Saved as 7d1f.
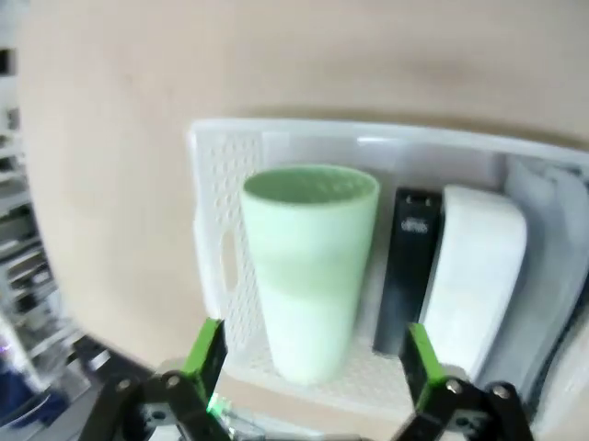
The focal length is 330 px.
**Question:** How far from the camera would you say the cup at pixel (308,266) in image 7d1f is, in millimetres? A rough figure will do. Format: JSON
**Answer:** {"value_mm": 188}

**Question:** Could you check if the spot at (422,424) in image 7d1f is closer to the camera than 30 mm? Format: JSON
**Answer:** {"value": false}

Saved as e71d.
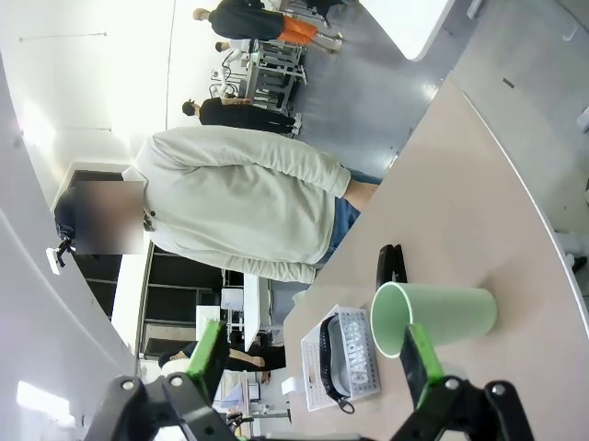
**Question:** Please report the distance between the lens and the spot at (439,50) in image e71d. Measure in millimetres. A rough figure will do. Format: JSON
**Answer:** {"value_mm": 1673}

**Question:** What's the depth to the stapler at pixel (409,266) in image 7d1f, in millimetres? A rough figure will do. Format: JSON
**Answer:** {"value_mm": 203}

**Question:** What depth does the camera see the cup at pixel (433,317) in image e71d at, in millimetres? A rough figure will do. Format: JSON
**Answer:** {"value_mm": 330}

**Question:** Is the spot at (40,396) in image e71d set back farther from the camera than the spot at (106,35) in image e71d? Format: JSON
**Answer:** {"value": false}

